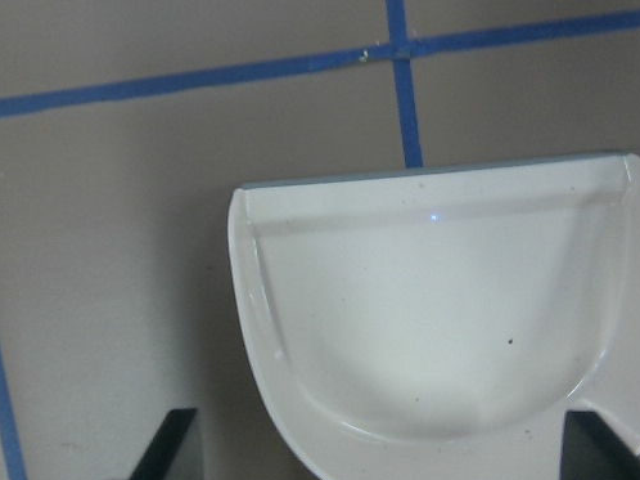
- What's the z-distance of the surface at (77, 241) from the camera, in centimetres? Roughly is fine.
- 32 centimetres
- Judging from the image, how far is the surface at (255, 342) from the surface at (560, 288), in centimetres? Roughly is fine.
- 18 centimetres
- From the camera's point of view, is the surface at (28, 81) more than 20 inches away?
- no
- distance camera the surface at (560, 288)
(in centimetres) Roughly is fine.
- 34 centimetres
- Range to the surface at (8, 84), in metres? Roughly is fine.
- 0.32 metres
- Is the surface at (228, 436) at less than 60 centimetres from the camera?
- yes
